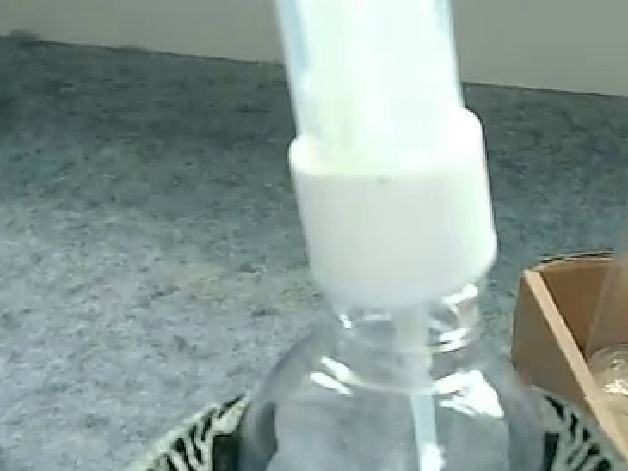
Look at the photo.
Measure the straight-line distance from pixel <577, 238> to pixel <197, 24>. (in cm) About 25.8 cm
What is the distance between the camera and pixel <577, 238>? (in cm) About 33.1 cm
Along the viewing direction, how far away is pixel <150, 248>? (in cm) About 32.9 cm
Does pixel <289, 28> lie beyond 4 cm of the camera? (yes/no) Yes
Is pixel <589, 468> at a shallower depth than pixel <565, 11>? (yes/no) Yes
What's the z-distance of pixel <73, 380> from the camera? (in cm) About 27.2 cm
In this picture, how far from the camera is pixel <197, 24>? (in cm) About 46.5 cm
